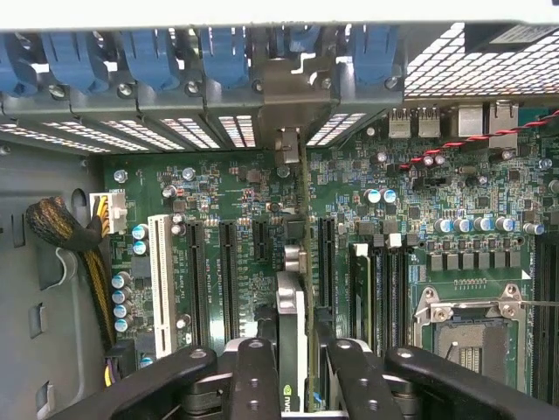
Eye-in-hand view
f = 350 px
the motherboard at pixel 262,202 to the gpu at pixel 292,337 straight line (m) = 0.097
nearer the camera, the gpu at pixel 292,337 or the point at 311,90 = point at 311,90
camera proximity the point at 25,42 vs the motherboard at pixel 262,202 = point at 25,42
